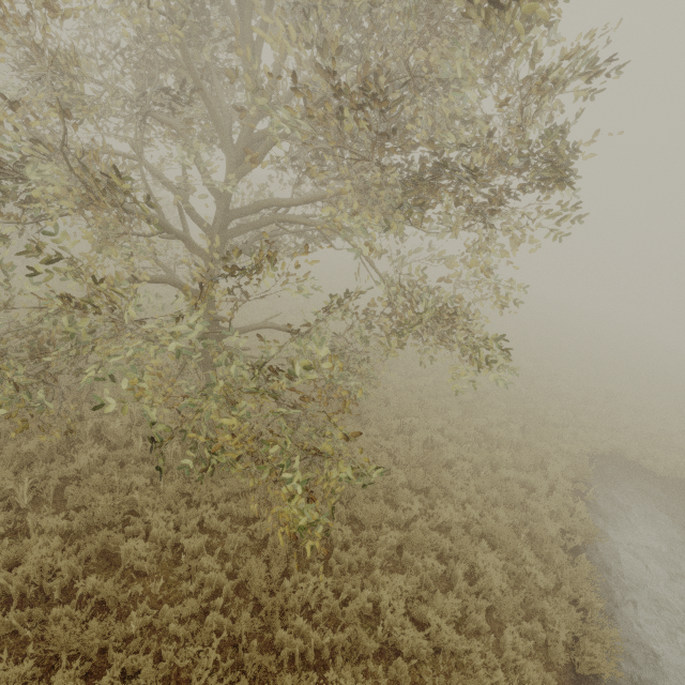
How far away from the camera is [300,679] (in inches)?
201

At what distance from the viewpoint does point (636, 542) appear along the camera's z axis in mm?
9570

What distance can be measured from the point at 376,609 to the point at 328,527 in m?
1.71

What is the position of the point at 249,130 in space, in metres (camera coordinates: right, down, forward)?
(-1.83, -4.19, 6.75)

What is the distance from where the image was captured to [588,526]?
884 cm

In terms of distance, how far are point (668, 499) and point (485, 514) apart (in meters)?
8.10

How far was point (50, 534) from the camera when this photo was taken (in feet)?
19.0

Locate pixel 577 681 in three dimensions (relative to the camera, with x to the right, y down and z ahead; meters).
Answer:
(4.11, 5.92, 5.99)

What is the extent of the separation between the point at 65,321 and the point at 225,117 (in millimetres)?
5054

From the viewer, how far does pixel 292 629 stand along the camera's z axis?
5.29 meters

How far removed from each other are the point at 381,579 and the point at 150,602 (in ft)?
12.9

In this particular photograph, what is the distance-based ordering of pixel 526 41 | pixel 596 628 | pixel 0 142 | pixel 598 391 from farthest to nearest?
pixel 598 391, pixel 596 628, pixel 0 142, pixel 526 41

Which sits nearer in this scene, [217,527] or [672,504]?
[217,527]

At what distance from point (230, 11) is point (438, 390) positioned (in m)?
12.1

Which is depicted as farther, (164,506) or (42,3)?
(164,506)

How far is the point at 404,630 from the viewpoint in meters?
5.55

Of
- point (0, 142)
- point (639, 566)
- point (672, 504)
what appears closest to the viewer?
point (0, 142)

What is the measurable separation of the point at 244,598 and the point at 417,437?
6.47 m

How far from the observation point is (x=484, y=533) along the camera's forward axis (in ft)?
27.2

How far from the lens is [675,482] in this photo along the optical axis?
1270cm

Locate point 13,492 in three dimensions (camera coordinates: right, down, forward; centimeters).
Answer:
(-584, 267, 608)

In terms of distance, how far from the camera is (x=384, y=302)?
7.10 meters

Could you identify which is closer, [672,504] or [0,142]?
[0,142]
